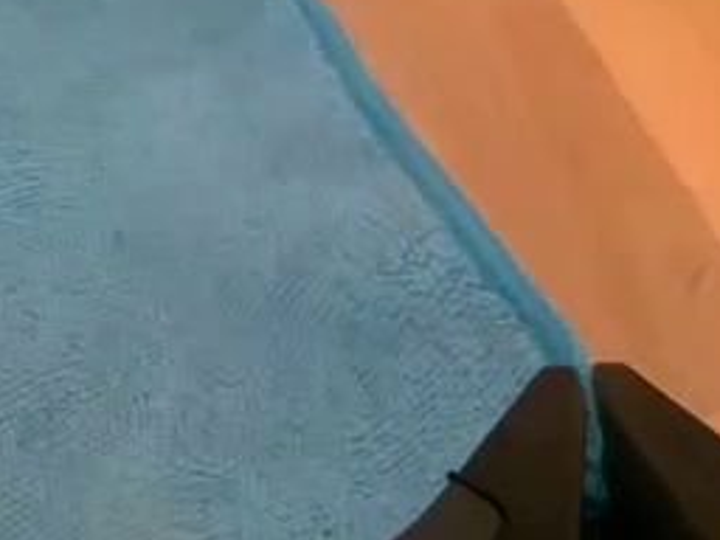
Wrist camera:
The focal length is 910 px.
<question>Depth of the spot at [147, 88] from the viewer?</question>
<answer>21 centimeters.</answer>
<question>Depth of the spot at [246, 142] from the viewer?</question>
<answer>20 centimeters.</answer>
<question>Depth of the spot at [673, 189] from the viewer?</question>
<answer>20 centimeters.</answer>
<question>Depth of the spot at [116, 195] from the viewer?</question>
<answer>20 centimeters.</answer>
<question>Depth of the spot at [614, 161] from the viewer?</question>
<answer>21 centimeters.</answer>
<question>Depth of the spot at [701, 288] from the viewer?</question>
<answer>19 centimeters.</answer>
